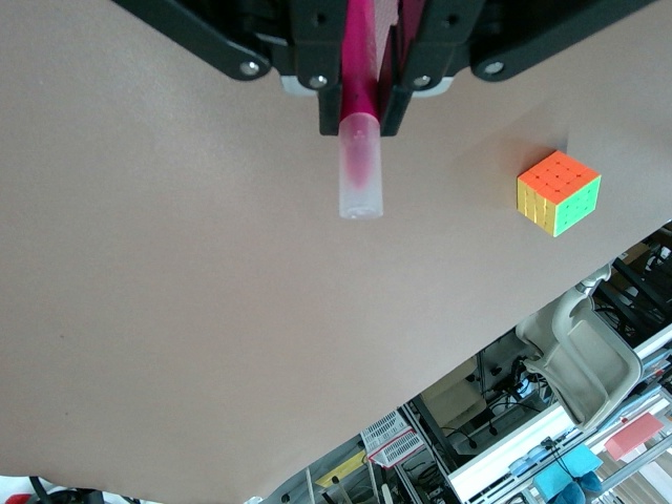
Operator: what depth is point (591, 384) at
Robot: 134.1 centimeters.
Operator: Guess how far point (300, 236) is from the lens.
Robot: 37.5 centimeters.
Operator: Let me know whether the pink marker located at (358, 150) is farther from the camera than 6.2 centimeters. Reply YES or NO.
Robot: YES.
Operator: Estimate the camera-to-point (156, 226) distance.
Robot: 30.3 centimeters.
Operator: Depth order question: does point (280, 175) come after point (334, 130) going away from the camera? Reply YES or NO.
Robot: YES.
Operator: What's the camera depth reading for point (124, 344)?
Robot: 36.1 centimeters.
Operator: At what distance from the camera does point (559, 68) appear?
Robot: 38.8 centimeters.
